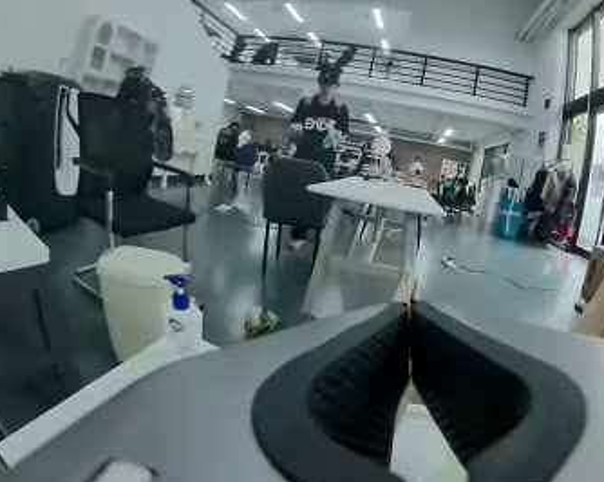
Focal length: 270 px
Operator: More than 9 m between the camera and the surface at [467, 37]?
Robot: nope
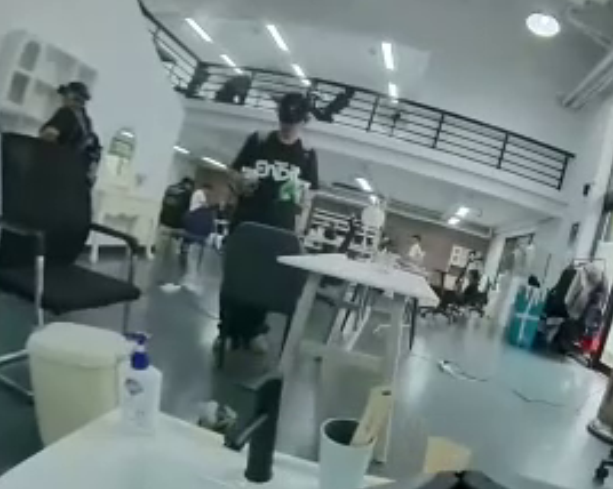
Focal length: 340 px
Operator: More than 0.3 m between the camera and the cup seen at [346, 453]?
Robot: yep
